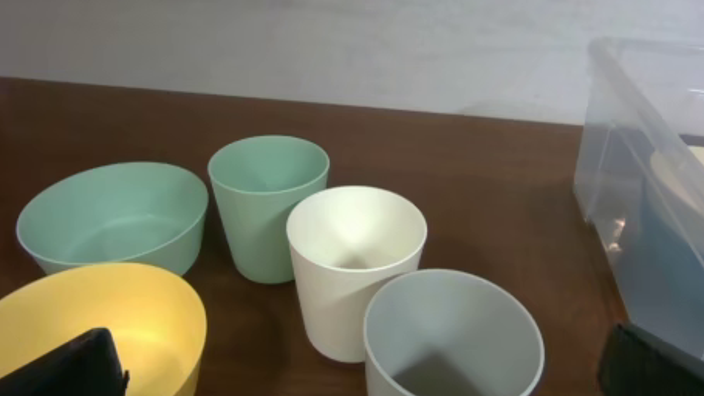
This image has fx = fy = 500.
Quick one: point column 324, row 378 nearer the lens than point column 489, row 189? Write 1 for yes and 0 for no.
Answer: 1
Please estimate how far point column 324, row 378 lies from point column 20, row 285. Reply in plain English.
Answer: Close to 22.4 centimeters.
Need depth of point column 245, row 157 from the camera. Reply in plain English.
Answer: Approximately 35.8 centimeters.
Is point column 669, row 333 out past 10 centimeters from the camera? Write 1 for yes and 0 for no.
Answer: 1
Is point column 628, row 259 farther from the camera than point column 421, row 359? Write 1 for yes and 0 for no.
Answer: 1
Estimate the distance from the camera to point column 20, row 285. Reply in plain English.
Answer: It's 35.3 centimeters away.
how far point column 628, row 259 from point column 421, row 359
Reply in plain English.
Answer: It comes to 16.7 centimeters.
What distance is there between point column 489, row 189 and point column 245, row 157? Reply in plain English.
Answer: About 23.5 centimeters, straight-line.
